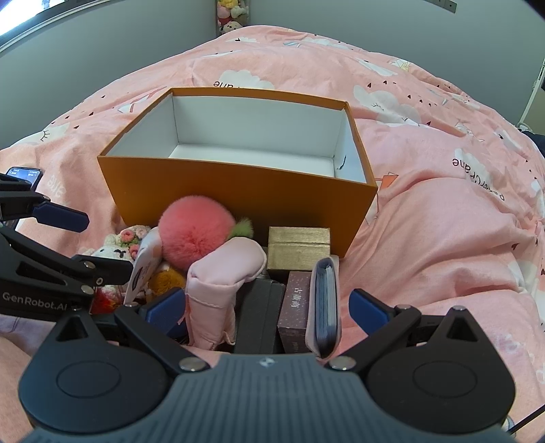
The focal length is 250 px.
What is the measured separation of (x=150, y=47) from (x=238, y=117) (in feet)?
4.893

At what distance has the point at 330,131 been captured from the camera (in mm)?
392

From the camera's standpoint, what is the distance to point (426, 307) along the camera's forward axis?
0.195 meters

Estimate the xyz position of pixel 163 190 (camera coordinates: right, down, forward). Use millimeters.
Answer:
(-109, -40, 250)

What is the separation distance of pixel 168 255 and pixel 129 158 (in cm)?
10.7

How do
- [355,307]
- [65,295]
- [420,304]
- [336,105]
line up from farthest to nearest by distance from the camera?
1. [336,105]
2. [420,304]
3. [355,307]
4. [65,295]

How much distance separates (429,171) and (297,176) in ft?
0.923

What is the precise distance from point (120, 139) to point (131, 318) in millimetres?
273

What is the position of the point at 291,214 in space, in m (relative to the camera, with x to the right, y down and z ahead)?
(0.023, -0.014, 0.251)

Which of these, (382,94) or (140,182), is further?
(382,94)

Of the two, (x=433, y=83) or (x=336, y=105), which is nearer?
(x=336, y=105)

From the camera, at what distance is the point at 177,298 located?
0.124 metres

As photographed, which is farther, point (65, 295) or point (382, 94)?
point (382, 94)

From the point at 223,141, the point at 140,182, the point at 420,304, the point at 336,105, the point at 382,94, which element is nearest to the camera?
the point at 420,304

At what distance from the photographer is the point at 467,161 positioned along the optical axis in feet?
1.231

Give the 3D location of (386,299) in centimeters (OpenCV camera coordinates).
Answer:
(11.6, 7.0, 22.4)

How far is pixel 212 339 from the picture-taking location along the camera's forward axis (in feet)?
0.619

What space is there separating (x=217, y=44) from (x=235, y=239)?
100.1cm

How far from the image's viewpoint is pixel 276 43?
828mm

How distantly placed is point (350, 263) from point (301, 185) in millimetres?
118

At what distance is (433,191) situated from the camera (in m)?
0.284

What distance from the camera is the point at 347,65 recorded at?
0.555m

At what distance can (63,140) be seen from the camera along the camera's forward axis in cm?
28.3
